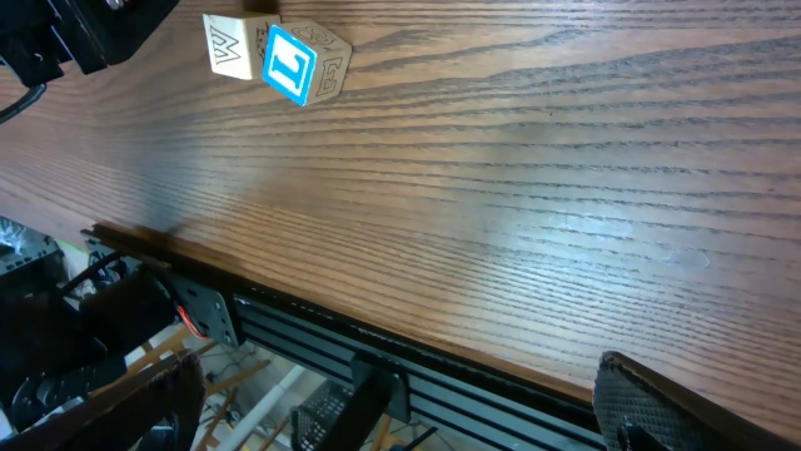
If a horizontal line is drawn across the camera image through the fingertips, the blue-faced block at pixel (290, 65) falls above it.
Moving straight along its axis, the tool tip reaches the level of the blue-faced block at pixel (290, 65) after 14.4 centimeters.
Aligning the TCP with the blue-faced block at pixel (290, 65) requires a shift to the left.
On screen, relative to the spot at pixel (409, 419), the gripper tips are higher.
